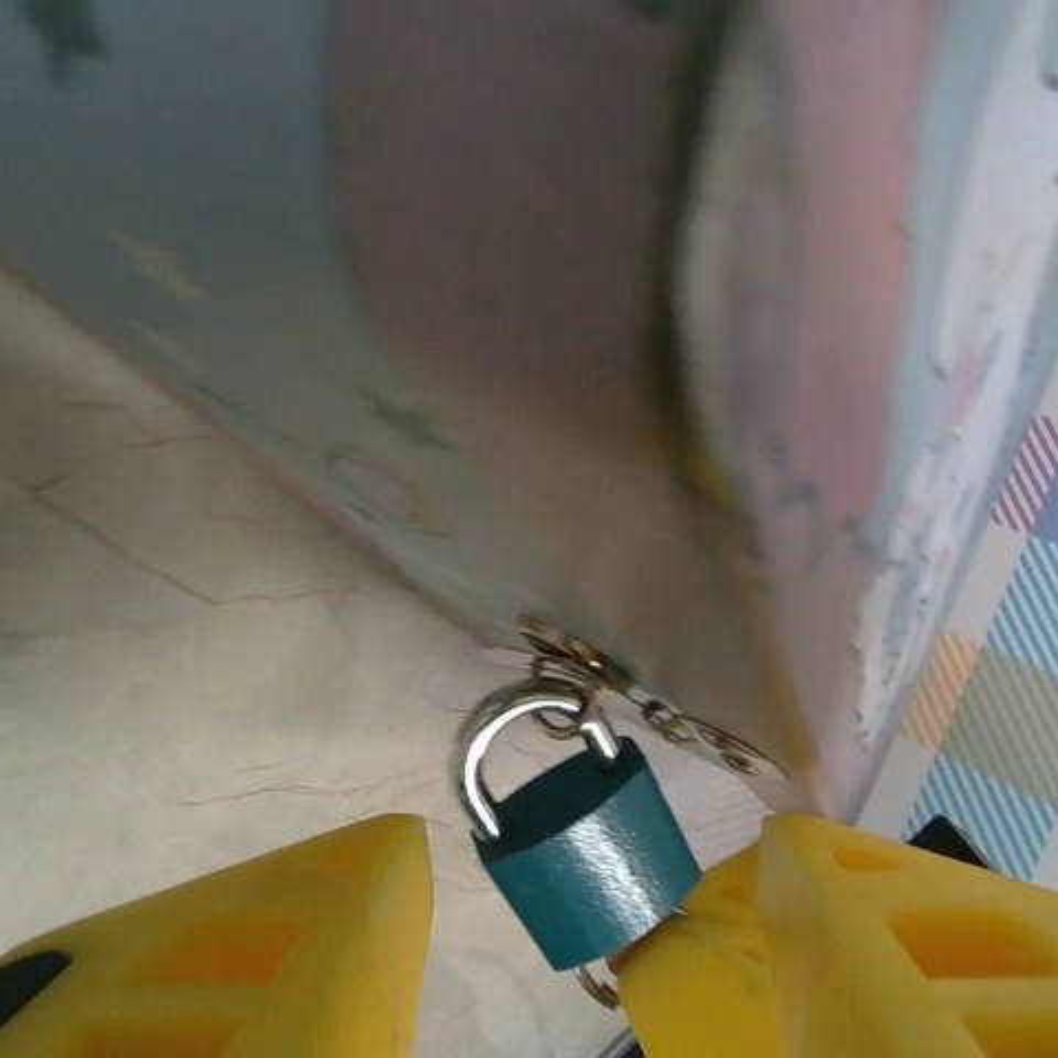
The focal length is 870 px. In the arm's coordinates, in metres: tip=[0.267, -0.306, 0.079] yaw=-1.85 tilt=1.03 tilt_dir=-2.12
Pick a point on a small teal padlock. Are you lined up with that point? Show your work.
Small teal padlock: at (578, 851)
Going straight down, the gripper lands at: (211, 643)
Gap right in the image ~ 0.006 m
Gap up in the image ~ -0.014 m
Image right, in the arm's axes = (cos(yaw), sin(yaw)) = (cos(-1.85), sin(-1.85)) = (-0.276, -0.961)
Image up, in the arm's axes = (-sin(yaw), cos(yaw)) = (0.961, -0.276)
Move = gap right * image right + gap up * image up = 0.006 * (-0.276, -0.961) + (-0.014) * (0.961, -0.276) = (-0.015, -0.002) m
Goal = tip + move = (0.267, -0.306) + (-0.015, -0.002) = (0.252, -0.308) m
Distance to move = sqrt((-0.015)**2 + (-0.002)**2) = 0.015 m
Lined up (within 0.02 m)? 0.015 < 0.02, so yes
